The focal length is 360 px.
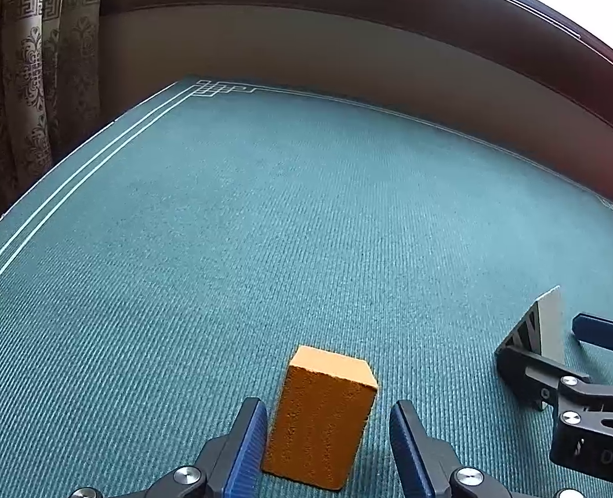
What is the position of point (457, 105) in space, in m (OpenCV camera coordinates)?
(0.230, -0.237, 0.496)

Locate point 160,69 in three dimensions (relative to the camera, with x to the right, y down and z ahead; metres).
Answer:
(-0.247, -0.317, 0.519)

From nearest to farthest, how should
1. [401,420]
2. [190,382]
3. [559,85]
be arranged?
1. [401,420]
2. [190,382]
3. [559,85]

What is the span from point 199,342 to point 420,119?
43.1cm

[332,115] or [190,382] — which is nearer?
[190,382]

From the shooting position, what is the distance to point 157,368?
130 mm

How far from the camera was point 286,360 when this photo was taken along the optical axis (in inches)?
5.62

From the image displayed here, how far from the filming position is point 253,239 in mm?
200

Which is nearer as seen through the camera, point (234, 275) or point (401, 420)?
point (401, 420)

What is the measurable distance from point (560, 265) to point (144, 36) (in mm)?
663

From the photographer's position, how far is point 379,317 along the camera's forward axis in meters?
0.169

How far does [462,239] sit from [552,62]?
0.454 meters

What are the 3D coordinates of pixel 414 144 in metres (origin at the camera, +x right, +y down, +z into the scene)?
(0.116, -0.119, 0.370)

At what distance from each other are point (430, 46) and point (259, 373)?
0.523 metres

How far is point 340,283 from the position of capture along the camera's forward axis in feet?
0.601

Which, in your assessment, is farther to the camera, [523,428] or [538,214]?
[538,214]

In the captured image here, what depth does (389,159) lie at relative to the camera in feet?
1.054

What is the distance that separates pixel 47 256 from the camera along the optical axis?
167mm

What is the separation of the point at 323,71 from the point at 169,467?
1.761 ft

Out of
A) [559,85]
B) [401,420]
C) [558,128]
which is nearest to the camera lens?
[401,420]

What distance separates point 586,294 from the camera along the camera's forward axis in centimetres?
22.3

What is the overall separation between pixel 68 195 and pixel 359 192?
0.698 ft

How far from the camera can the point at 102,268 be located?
167mm
